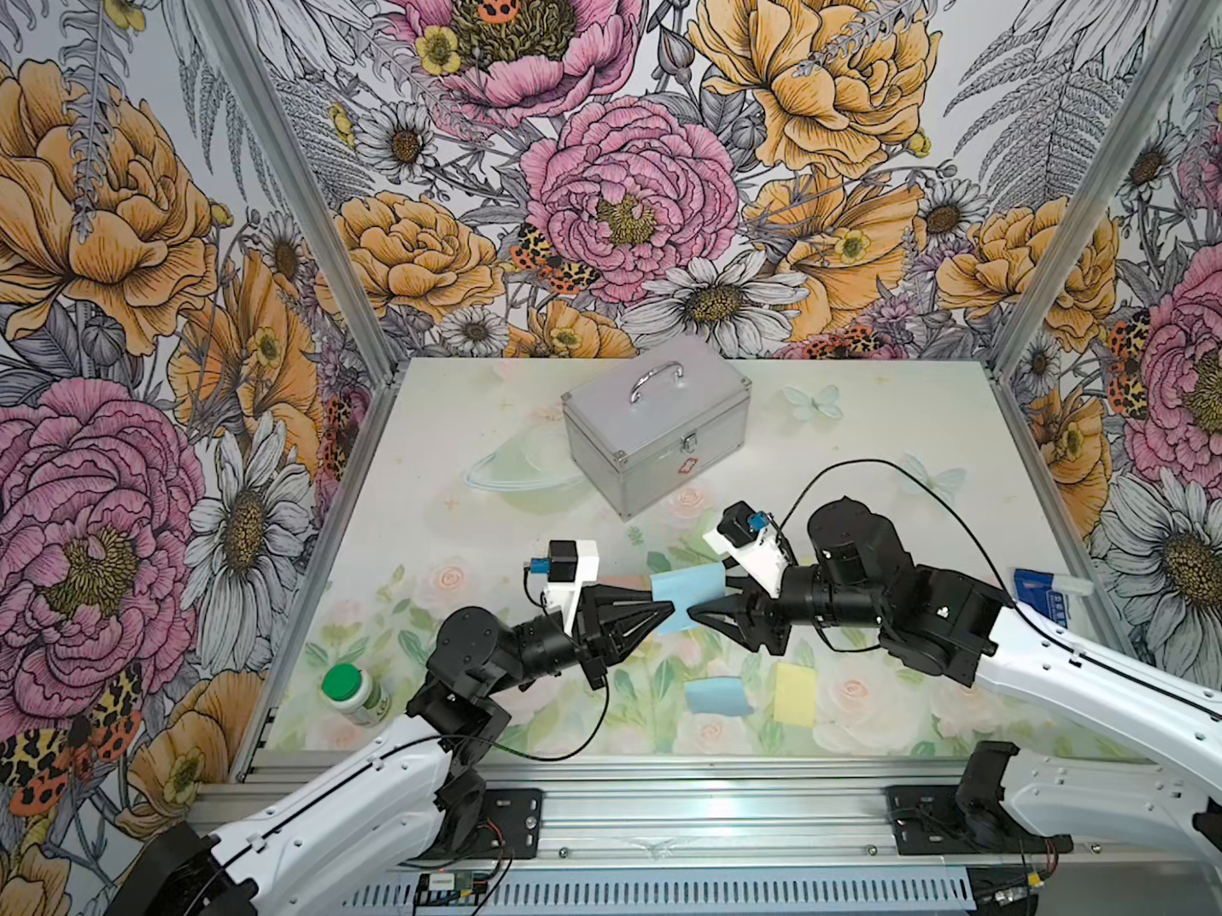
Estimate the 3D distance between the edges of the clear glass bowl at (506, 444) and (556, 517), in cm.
16.4
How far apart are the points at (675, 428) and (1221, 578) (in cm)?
70.7
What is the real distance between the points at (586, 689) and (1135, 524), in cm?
81.3
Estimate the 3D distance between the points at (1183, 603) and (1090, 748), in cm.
22.8
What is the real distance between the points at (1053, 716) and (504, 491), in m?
0.843
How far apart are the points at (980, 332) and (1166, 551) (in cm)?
50.3
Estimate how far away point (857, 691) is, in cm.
85.7
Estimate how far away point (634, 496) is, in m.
0.951
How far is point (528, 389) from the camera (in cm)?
121.2
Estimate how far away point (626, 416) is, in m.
0.962
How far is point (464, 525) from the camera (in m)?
1.010
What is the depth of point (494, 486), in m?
1.068
